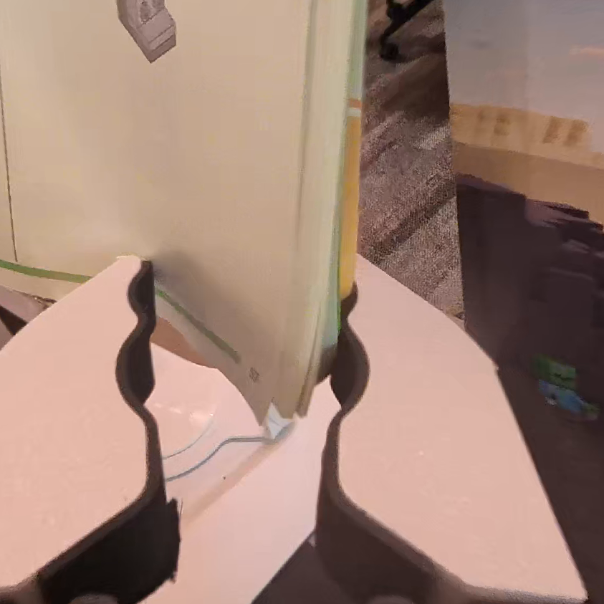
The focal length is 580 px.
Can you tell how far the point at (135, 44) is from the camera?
Around 4.5 in.
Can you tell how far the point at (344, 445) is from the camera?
Around 3.2 in.
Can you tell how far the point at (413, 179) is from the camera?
Around 64.9 in.
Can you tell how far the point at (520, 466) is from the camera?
Around 3.1 in.
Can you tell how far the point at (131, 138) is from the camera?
Around 4.8 in.
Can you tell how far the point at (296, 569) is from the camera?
Around 10.3 in.
